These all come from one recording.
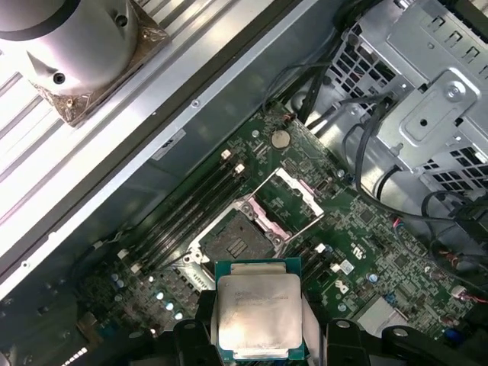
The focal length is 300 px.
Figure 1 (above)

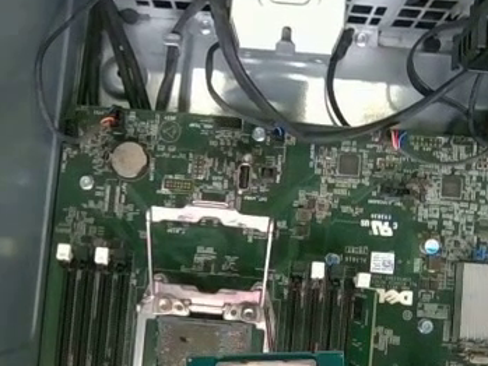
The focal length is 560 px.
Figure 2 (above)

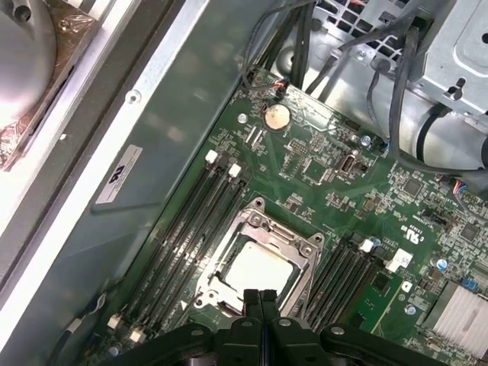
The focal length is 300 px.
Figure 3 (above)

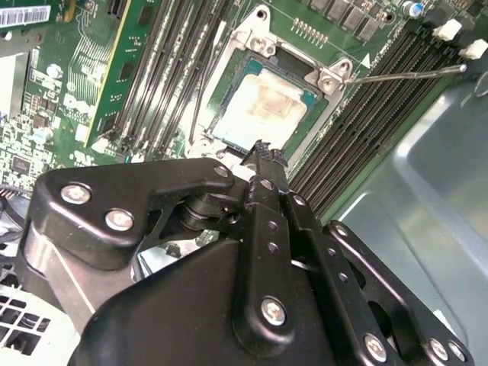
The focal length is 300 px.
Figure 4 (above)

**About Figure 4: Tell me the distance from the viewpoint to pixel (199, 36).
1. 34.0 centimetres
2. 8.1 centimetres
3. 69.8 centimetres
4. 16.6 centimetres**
4

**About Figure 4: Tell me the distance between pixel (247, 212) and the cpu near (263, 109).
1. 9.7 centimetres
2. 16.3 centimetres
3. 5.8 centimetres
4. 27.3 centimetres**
1

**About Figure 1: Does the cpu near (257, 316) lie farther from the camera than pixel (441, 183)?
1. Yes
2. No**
2

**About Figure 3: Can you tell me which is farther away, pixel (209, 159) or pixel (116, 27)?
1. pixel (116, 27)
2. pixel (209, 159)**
1

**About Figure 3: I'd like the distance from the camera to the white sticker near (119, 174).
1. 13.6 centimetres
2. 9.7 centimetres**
1

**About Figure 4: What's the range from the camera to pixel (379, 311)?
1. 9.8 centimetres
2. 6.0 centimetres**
1

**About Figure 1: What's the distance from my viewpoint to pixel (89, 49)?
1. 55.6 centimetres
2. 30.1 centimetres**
2

